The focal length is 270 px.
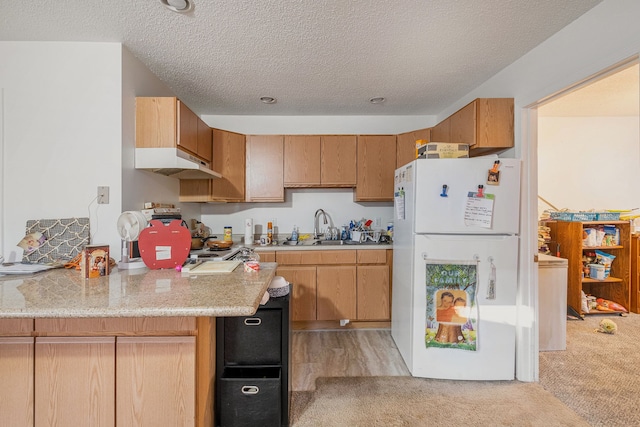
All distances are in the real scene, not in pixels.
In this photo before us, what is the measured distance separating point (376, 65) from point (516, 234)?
1.60 m

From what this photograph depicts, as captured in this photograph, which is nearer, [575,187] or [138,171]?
[138,171]

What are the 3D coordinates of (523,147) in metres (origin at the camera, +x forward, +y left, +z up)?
(1.93, -1.46, 0.47)

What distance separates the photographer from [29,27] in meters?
1.62

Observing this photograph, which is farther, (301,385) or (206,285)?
(301,385)

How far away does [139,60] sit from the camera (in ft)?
6.57

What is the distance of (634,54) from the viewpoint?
1.28 metres

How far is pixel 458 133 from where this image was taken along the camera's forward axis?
231 cm

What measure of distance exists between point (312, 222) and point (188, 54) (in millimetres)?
2017

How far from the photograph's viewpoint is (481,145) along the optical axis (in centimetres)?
204

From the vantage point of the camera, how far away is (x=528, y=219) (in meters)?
1.91

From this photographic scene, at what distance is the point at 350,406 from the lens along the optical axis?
169 centimetres

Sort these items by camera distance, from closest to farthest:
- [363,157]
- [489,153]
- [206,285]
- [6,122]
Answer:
[206,285]
[6,122]
[489,153]
[363,157]

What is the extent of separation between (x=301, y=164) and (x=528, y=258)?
216 cm

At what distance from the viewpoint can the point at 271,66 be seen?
2078mm

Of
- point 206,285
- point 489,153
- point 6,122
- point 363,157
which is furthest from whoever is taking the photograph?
point 363,157

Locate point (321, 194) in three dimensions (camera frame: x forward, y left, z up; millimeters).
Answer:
(3250, -18, 230)

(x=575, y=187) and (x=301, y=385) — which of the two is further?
(x=575, y=187)

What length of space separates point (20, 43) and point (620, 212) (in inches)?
221

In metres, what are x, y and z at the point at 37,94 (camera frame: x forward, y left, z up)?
(1.76, 1.85, 0.78)

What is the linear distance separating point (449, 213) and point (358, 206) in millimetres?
1463

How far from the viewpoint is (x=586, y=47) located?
1496mm

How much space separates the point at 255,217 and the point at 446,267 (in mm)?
2174
